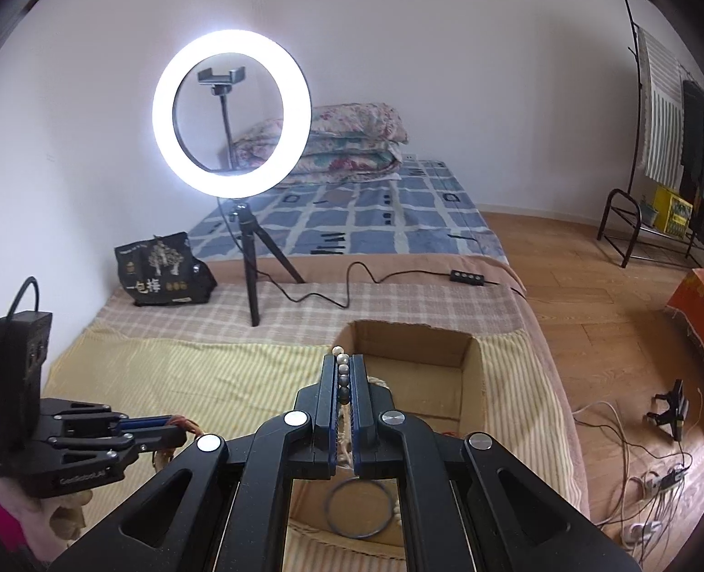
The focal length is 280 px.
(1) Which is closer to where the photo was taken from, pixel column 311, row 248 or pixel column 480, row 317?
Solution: pixel column 480, row 317
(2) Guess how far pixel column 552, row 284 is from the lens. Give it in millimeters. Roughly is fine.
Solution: 967 mm
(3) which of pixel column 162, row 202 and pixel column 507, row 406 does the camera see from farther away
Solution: pixel column 162, row 202
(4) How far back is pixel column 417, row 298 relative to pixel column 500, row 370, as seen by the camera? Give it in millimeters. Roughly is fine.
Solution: 141 mm
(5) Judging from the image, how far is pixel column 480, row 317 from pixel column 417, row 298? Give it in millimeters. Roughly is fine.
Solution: 114 mm
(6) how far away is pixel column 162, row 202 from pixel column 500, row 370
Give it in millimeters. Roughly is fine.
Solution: 996 mm
